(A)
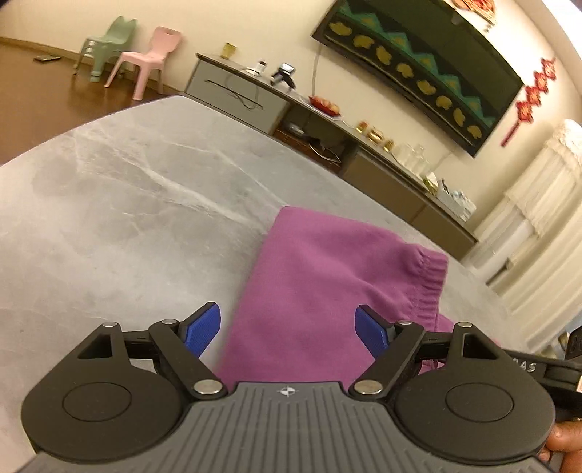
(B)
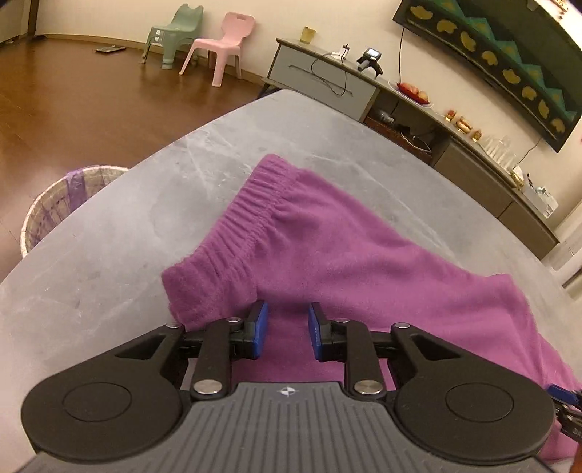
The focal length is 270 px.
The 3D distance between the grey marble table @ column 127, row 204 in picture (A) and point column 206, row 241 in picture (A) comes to 0.09 metres.
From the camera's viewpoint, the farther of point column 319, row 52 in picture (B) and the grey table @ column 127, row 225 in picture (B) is point column 319, row 52 in picture (B).
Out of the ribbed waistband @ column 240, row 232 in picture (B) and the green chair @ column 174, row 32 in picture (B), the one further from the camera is the green chair.
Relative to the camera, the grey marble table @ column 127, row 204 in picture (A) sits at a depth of 0.23 metres.
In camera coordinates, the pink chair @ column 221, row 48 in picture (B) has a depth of 1.36 metres.
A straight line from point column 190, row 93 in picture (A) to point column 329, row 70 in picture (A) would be 0.89 metres long.
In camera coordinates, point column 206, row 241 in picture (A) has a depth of 0.26 metres.
